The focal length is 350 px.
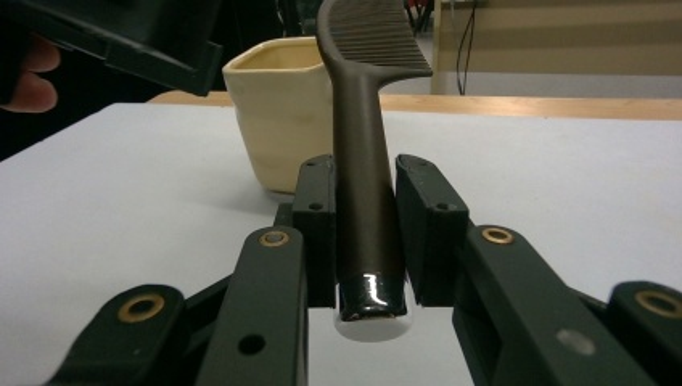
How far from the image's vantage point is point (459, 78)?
153.2 cm

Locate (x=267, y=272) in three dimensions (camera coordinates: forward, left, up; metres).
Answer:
(0.061, 0.013, -0.014)

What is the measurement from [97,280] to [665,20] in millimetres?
1743

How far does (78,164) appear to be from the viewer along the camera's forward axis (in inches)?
15.78

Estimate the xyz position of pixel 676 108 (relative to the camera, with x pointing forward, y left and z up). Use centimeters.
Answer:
(39.5, -38.1, 9.5)

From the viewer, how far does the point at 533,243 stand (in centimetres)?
23.2

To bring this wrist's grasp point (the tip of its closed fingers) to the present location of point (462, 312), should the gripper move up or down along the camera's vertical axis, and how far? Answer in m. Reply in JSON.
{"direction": "down", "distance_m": 0.019}

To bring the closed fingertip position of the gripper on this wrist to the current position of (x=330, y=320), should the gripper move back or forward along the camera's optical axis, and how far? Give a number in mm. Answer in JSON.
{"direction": "forward", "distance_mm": 90}

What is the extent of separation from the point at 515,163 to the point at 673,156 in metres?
0.12

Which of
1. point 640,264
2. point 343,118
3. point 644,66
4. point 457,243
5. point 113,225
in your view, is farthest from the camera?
point 644,66

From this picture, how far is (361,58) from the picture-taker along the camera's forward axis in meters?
0.15

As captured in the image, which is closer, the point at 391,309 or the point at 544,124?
the point at 391,309

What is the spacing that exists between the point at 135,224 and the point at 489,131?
345mm

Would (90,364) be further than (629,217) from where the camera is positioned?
No

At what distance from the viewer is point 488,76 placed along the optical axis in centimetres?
149.2

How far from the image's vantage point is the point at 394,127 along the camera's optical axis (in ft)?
1.26

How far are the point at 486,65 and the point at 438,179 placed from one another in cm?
159.5

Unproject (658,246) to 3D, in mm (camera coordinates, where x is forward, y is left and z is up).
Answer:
(218, -200, -34)

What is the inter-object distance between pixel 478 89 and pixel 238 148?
56.03 inches

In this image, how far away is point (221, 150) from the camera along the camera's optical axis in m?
0.39

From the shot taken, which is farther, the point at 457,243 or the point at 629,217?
the point at 629,217

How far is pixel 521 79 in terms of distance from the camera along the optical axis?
1455mm

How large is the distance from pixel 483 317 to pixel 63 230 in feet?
1.16

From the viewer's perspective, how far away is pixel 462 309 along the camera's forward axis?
7.5 cm

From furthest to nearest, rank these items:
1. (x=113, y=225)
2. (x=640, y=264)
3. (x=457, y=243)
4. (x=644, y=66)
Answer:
1. (x=644, y=66)
2. (x=113, y=225)
3. (x=640, y=264)
4. (x=457, y=243)

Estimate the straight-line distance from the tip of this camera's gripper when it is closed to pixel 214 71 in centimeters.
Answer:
9.5

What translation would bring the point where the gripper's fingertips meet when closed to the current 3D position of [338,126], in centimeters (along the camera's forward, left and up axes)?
(0.1, 0.9, 2.8)
